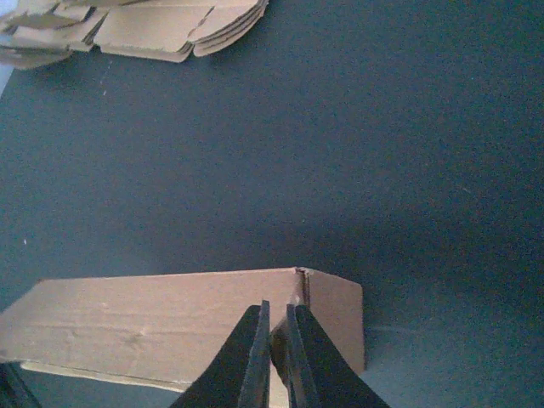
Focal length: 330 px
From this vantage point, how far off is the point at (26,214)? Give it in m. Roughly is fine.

0.41

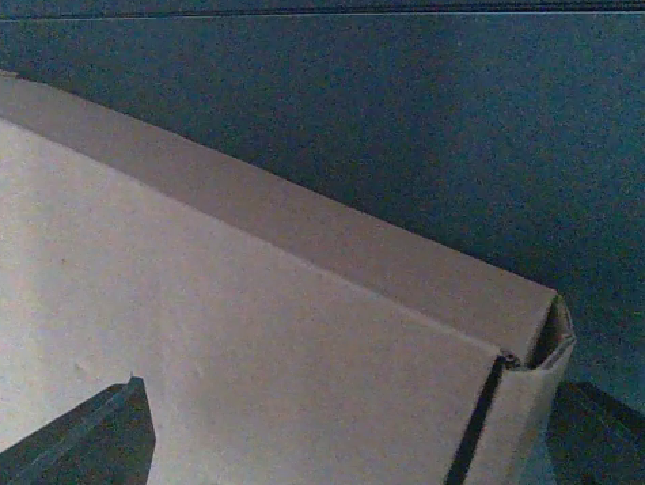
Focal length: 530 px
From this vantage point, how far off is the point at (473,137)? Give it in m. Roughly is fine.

0.12

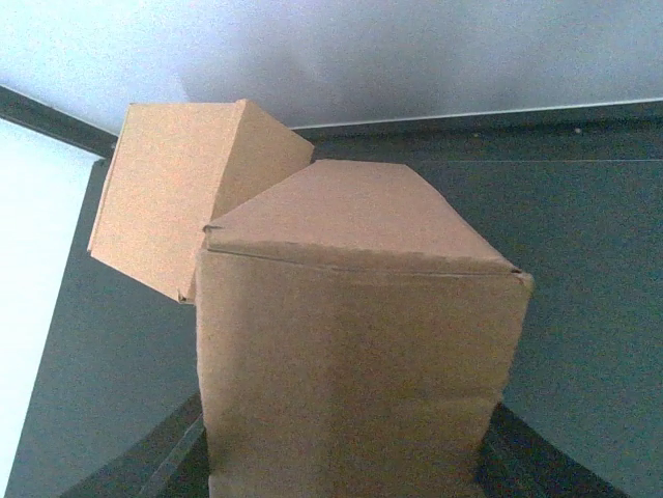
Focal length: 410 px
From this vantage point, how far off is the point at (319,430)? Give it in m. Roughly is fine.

0.07

